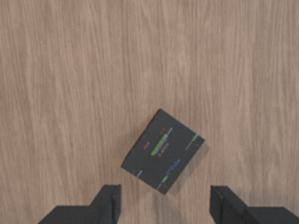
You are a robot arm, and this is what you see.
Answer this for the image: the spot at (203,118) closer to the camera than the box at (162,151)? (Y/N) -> N
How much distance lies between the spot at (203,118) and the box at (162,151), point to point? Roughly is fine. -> 3 inches
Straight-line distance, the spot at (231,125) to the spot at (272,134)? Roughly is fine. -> 2 inches
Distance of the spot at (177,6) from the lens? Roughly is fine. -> 9 inches
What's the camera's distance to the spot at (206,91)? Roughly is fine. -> 9 inches
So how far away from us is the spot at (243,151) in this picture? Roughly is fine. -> 9 inches
